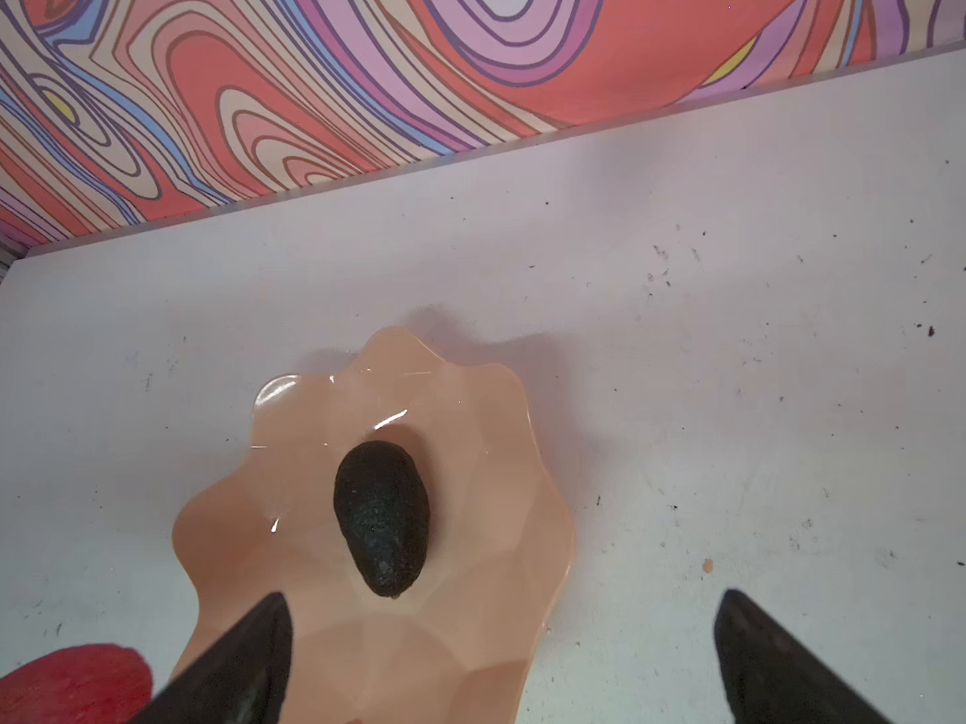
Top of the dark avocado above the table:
2.3in
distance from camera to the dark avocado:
11.1in
